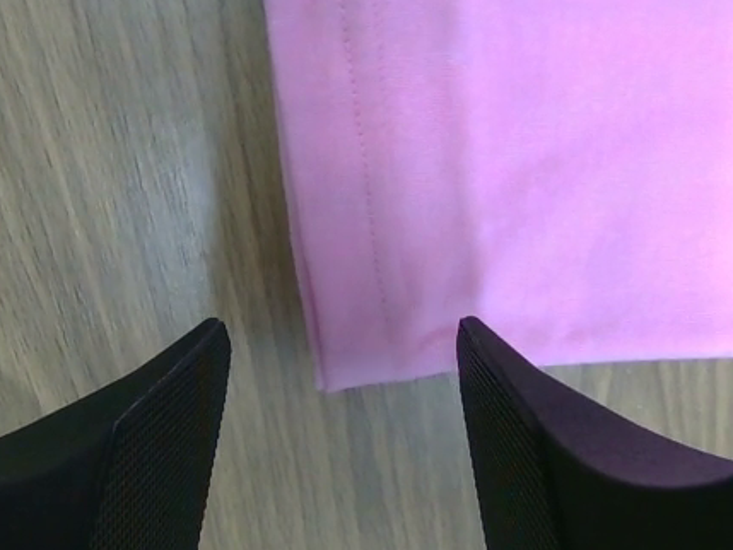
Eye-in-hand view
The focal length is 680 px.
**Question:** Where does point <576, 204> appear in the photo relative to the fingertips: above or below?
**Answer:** above

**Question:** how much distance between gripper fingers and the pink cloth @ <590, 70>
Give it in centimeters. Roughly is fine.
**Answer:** 8 cm

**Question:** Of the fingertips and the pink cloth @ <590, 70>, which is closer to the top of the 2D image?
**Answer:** the pink cloth @ <590, 70>

